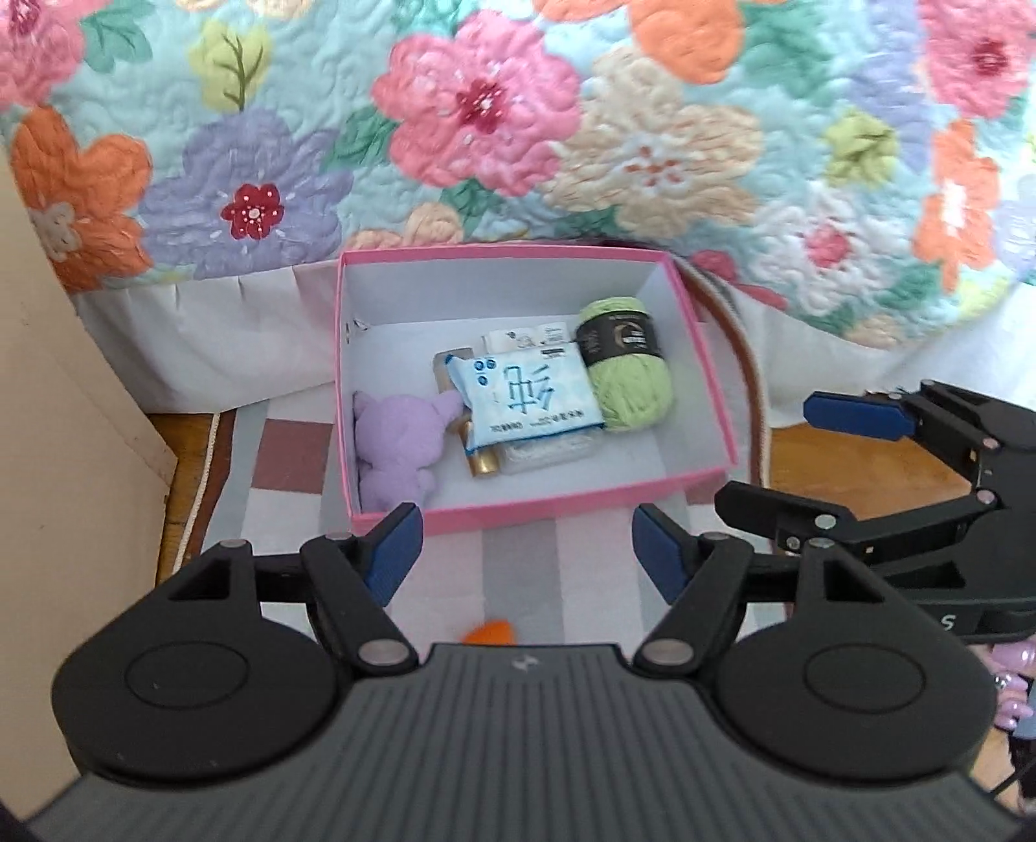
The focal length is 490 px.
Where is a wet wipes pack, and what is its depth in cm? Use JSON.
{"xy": [531, 405], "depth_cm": 38.0}
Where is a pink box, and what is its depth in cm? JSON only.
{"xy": [702, 383], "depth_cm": 37.6}
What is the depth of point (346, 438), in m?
0.292
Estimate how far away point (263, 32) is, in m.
0.201
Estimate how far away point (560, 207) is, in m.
0.358
